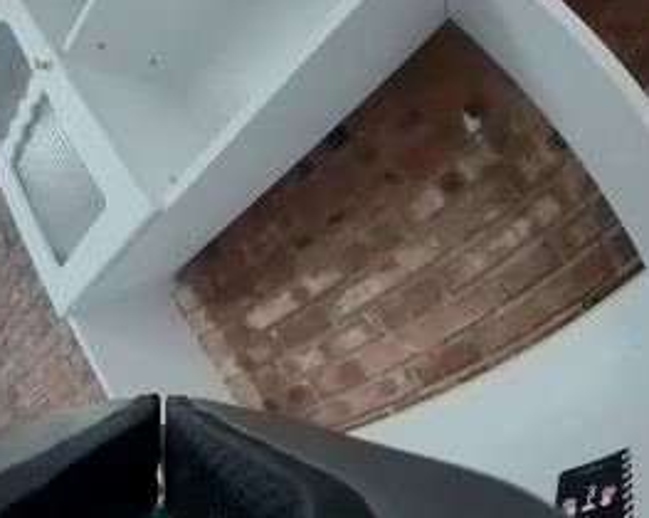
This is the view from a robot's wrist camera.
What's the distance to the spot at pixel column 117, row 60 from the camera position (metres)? Roughly 0.511 metres.
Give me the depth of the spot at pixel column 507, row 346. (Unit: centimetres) Roughly 63.8 centimetres.
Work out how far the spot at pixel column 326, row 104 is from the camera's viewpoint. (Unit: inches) Roughly 18.5 inches.
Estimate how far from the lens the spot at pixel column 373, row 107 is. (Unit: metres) Roughly 0.626 metres.
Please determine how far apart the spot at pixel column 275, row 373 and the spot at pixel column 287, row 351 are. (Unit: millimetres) Roughly 62 millimetres.
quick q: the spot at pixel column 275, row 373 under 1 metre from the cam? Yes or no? Yes.
